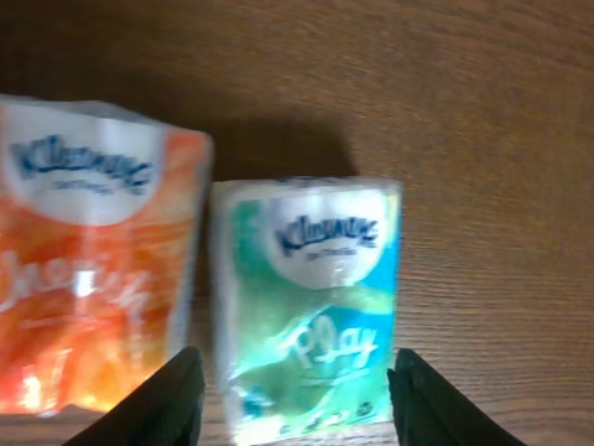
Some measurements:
Query: Compute the depth of the spot at pixel (x=60, y=96) in camera coordinates. Reply in plain English.
Result: It's roughly 11.1 centimetres from the lens.
Query: Compute the depth of the spot at pixel (x=516, y=239) in camera coordinates. Reply in plain English.
Result: It's roughly 16.6 centimetres from the lens.
Query: Compute the depth of the spot at pixel (x=350, y=232) in camera coordinates. Reply in plain English.
Result: It's roughly 10.4 centimetres from the lens.
Query: Compute the depth of the spot at pixel (x=34, y=398) in camera coordinates. Reply in plain English.
Result: It's roughly 9.4 centimetres from the lens.
